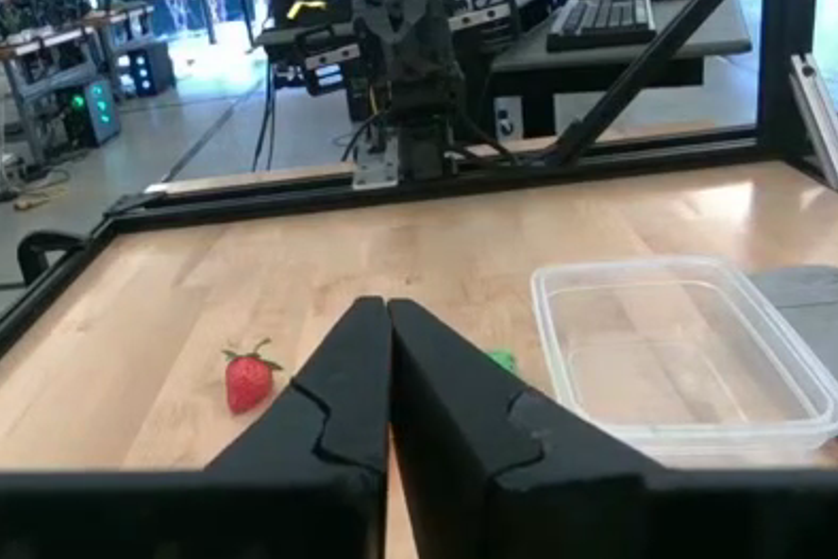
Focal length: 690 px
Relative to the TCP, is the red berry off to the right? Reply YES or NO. NO.
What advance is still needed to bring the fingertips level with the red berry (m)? 0.299 m.
